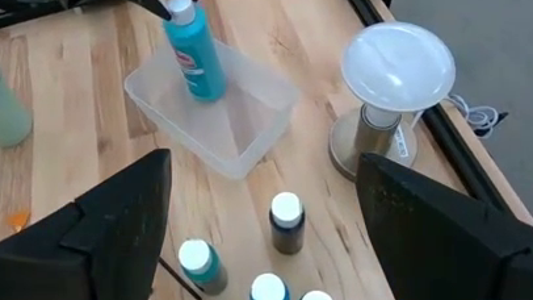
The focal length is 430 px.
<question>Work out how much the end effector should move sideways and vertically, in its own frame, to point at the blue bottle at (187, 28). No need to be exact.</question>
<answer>Move 5 cm to the left and 4 cm down.</answer>
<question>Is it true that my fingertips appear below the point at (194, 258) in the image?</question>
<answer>No.</answer>
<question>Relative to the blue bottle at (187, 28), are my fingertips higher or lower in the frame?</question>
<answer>The fingertips are lower in the frame.</answer>
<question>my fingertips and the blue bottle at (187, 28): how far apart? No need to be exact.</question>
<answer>36 cm, roughly.</answer>
